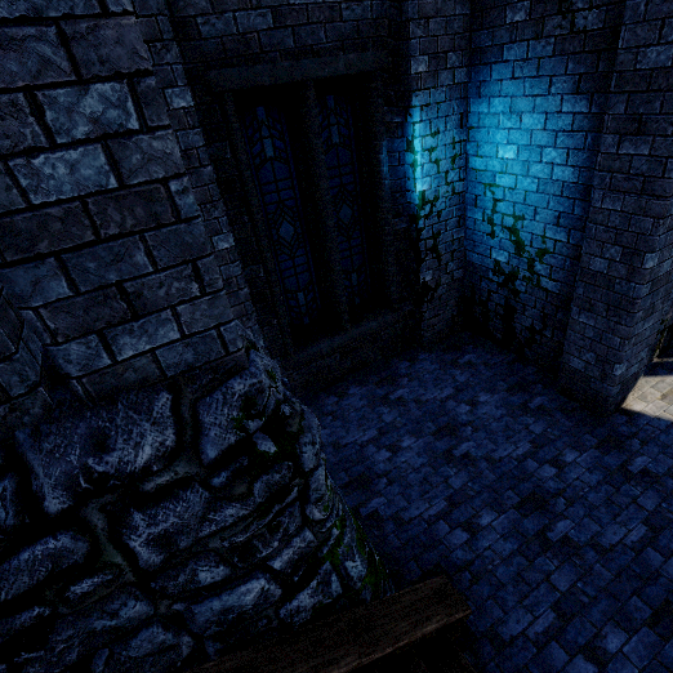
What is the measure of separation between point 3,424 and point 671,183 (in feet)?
18.2

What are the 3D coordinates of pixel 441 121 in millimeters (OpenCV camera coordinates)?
(1514, -3041, 5873)

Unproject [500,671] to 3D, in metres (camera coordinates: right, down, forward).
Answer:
(1.43, 2.91, 3.41)

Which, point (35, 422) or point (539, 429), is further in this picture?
point (539, 429)

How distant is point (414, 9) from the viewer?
5077mm

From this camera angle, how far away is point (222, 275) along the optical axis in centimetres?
525

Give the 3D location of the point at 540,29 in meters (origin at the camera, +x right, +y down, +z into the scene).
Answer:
(2.42, -3.60, 4.81)

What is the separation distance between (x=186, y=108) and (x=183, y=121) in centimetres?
12

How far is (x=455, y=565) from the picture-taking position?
4.23 m

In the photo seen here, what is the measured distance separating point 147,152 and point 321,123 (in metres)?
4.52

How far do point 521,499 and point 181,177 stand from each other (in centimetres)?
485

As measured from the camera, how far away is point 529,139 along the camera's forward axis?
17.8 feet

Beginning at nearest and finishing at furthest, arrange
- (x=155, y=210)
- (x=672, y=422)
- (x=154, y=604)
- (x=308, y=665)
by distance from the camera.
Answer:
(x=155, y=210), (x=154, y=604), (x=308, y=665), (x=672, y=422)

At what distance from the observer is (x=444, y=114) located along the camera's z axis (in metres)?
5.84

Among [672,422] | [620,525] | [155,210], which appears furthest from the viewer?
[672,422]

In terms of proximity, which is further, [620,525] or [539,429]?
[539,429]

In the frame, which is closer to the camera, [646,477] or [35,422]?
[35,422]

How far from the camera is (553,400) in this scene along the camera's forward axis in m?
6.01

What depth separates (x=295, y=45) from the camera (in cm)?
489

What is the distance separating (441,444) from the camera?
565 centimetres

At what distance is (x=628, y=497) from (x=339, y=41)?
638cm

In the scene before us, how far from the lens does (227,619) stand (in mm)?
2603

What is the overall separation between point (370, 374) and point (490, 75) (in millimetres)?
4775
